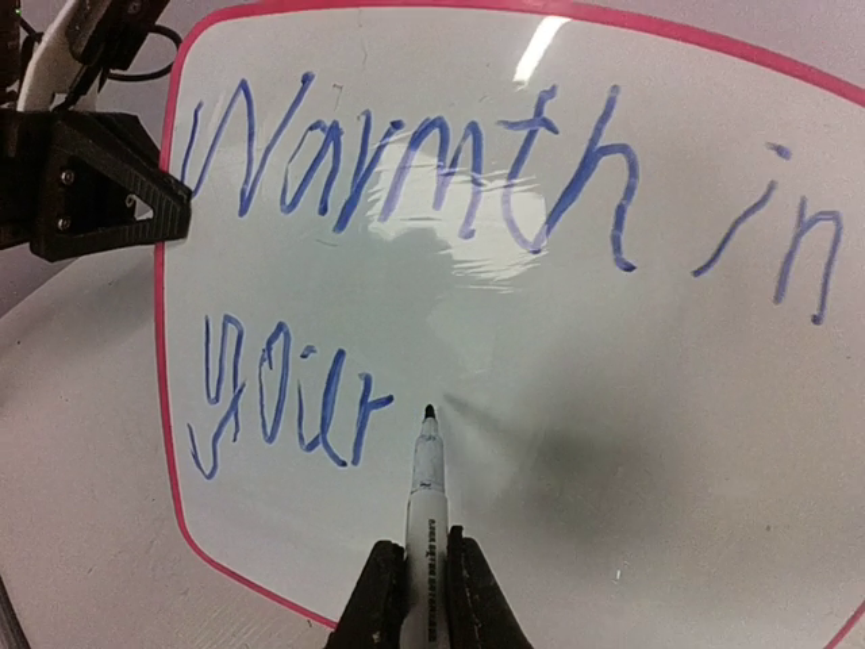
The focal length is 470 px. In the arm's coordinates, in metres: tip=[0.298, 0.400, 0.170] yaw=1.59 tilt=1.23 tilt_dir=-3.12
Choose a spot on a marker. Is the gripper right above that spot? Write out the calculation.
Marker: pixel (425, 628)
Spot straight below the gripper: (431, 558)
Gap right in the image: about -0.001 m
Gap up in the image: about -0.017 m
Image right, in the arm's axes = (cos(yaw), sin(yaw)) = (cos(1.59), sin(1.59)) = (-0.019, 1.000)
Image up, in the arm's axes = (-sin(yaw), cos(yaw)) = (-1.000, -0.019)
Move = gap right * image right + gap up * image up = -0.001 * (-0.019, 1.000) + (-0.017) * (-1.000, -0.019) = (0.017, -0.001) m
Goal = tip + move = (0.298, 0.400) + (0.017, -0.001) = (0.315, 0.399) m
Length of the move = sqrt(0.017^2 + (-0.001)^2) = 0.017 m
Lined up (within 0.02 m)? 0.017 < 0.02, so yes
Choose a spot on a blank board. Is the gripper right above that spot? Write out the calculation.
Blank board: pixel (575, 230)
Spot straight below the gripper: (431, 558)
Gap right in the image: about 0.044 m
Gap up in the image: about 0.078 m
Image right, in the arm's axes = (cos(yaw), sin(yaw)) = (cos(1.59), sin(1.59)) = (-0.019, 1.000)
Image up, in the arm's axes = (-sin(yaw), cos(yaw)) = (-1.000, -0.019)
Move = gap right * image right + gap up * image up = 0.044 * (-0.019, 1.000) + 0.078 * (-1.000, -0.019) = (-0.079, 0.043) m
Goal = tip + move = (0.298, 0.400) + (-0.079, 0.043) = (0.219, 0.443) m
Length of the move = sqrt((-0.079)^2 + 0.043^2) = 0.090 m
Lined up (within 0.02 m)? 0.090 >= 0.02, so no
